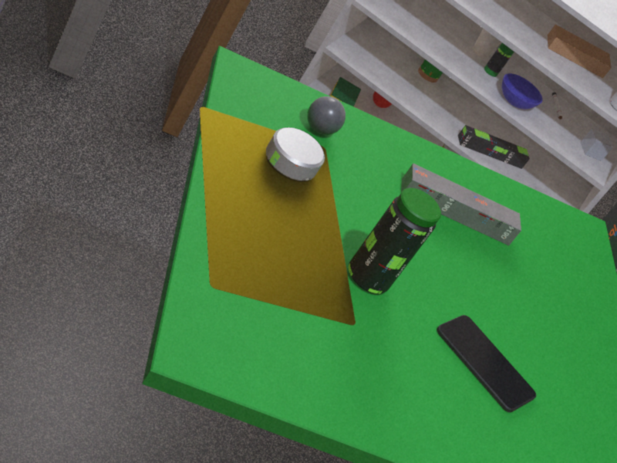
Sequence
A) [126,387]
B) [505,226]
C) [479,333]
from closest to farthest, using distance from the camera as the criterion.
[479,333] → [505,226] → [126,387]

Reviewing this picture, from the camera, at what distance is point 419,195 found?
1.62 metres

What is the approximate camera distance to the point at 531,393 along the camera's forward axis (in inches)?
66.15

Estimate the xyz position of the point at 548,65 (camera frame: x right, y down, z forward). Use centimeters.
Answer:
(61.3, -42.2, 306.7)

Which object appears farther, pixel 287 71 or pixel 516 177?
pixel 287 71

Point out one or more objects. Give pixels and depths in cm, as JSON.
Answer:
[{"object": "jar", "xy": [394, 241], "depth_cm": 161.7}, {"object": "can", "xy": [295, 154], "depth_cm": 177.0}]

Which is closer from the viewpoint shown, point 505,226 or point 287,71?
point 505,226

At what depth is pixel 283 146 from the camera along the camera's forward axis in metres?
1.77

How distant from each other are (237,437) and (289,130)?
1.03 metres

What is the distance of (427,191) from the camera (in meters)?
1.88

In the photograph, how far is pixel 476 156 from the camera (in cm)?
326.6

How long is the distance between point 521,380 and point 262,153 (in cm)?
50.3

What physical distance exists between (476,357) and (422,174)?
34.5 centimetres

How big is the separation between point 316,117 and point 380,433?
0.57 m

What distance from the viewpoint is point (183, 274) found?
1531 millimetres

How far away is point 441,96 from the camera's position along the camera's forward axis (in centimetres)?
341.0

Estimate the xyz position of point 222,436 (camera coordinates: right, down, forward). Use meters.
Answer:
(-0.187, 0.446, 2.620)

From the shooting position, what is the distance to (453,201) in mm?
1890
